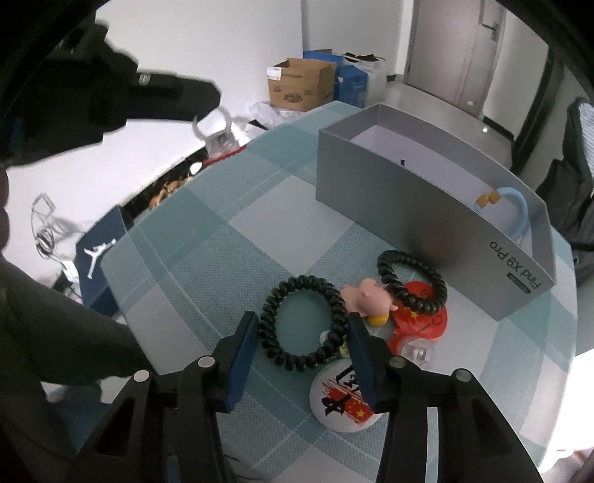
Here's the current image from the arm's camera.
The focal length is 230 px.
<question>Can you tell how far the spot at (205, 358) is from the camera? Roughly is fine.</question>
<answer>roughly 75 mm</answer>
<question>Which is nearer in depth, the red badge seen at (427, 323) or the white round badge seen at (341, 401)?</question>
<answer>the white round badge</answer>
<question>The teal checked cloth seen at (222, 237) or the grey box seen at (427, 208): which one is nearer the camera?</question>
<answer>the grey box</answer>
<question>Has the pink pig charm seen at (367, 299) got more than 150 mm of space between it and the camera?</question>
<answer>no</answer>
